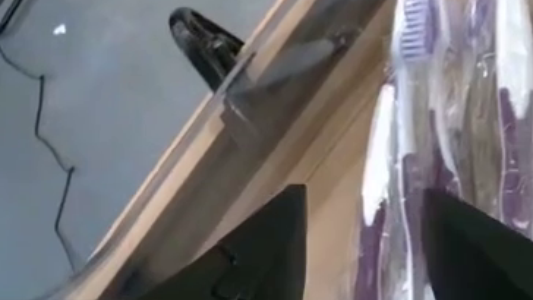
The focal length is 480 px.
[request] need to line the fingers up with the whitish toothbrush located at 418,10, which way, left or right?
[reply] right
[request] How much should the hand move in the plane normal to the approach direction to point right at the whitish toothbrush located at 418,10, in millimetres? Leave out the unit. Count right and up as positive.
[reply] 27, 37
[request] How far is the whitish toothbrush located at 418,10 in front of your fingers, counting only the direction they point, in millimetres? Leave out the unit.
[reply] 101
